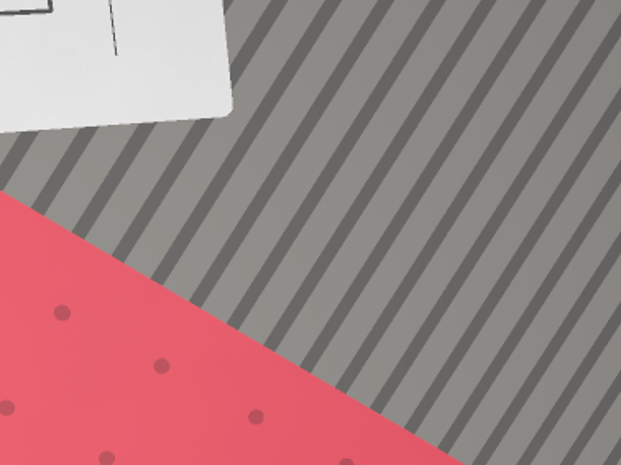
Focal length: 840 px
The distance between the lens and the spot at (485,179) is 24.8 centimetres.
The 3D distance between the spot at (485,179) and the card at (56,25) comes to 12.7 centimetres.
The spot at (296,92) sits 24.3 centimetres from the camera.
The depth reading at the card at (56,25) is 23.6 centimetres.
